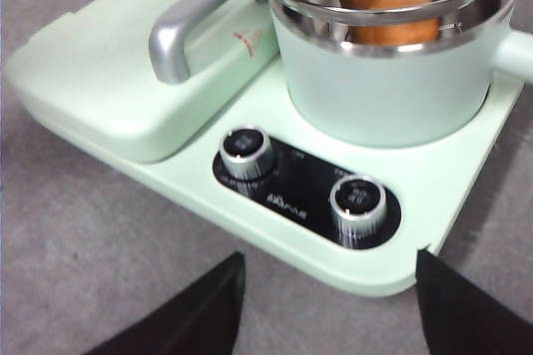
| the knob at (247,154) grasp width | 33 mm |
| distance camera to the knob at (247,154) | 290 mm |
